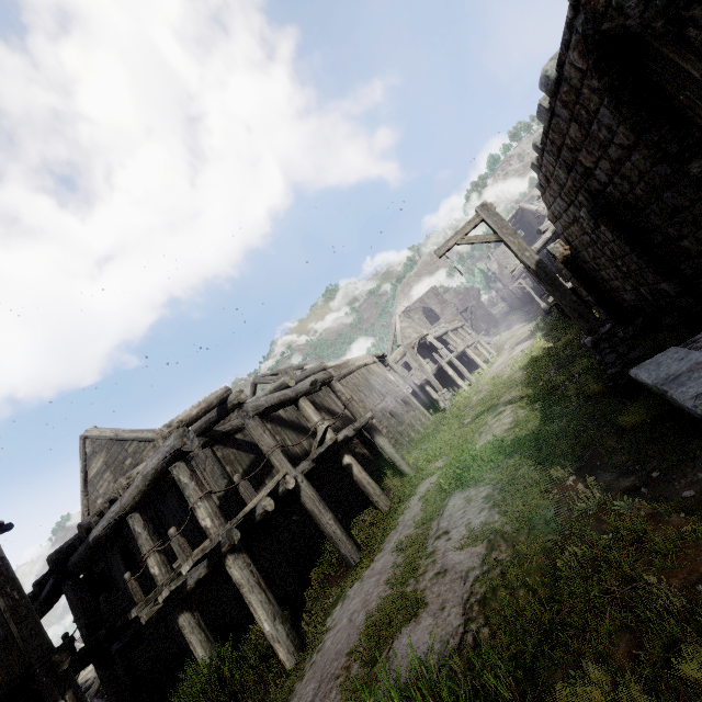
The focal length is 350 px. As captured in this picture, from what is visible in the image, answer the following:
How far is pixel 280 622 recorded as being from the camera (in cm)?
647

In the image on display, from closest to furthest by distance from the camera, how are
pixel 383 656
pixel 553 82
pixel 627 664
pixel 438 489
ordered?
pixel 627 664 → pixel 383 656 → pixel 553 82 → pixel 438 489

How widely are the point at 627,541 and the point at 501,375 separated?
15.8m

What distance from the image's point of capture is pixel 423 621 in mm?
4484

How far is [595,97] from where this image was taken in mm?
5496

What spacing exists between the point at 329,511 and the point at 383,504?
231 centimetres

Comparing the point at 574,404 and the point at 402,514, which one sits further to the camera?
the point at 402,514

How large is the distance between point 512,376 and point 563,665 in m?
13.9

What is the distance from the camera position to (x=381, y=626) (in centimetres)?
500

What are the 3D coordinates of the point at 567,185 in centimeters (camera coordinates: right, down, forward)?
(532, -405, 862)

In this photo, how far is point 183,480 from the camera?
24.0 ft

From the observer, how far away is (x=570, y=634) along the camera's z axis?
3.09m

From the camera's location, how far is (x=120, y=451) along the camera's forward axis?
12.3 m

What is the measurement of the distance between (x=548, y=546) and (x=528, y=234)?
152 feet

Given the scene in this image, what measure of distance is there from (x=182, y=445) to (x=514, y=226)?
4678 cm

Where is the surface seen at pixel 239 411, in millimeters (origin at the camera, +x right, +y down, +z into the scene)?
(-3110, 1701, 9805)

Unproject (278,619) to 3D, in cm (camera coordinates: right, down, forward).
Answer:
(-135, 495, 648)

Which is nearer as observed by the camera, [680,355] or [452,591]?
[452,591]

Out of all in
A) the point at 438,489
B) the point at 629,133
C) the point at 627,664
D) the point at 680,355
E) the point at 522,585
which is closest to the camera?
the point at 627,664

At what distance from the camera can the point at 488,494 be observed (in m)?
6.42

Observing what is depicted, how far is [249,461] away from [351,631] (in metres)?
6.68

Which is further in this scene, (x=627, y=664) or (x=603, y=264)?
(x=603, y=264)

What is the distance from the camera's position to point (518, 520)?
17.0 ft
